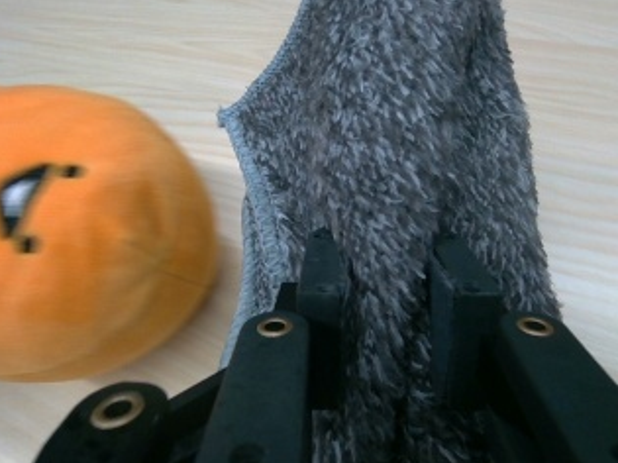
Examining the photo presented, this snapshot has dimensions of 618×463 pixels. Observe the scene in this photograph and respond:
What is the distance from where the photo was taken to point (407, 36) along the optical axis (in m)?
0.094

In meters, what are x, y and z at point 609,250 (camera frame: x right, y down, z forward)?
(0.143, 0.009, 0.190)

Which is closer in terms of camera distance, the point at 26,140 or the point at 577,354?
the point at 577,354

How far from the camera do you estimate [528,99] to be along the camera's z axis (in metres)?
0.250

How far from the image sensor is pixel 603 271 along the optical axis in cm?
18.6

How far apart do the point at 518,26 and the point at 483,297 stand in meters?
0.293

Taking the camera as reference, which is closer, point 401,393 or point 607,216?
point 401,393

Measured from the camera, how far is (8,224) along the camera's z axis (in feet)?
0.512

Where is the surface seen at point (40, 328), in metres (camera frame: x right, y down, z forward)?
(-0.093, 0.034, 0.155)

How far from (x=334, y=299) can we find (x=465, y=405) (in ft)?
0.103

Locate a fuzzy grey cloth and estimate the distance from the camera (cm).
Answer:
(401, 144), 8.9 cm

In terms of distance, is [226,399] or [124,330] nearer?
[226,399]

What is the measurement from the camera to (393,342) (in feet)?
0.268

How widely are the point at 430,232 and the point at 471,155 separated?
0.075ft

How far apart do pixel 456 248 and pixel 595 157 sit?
0.187 meters

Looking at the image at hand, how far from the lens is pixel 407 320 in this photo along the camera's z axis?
0.083m

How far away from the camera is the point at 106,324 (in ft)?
0.539

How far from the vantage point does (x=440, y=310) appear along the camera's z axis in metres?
0.078
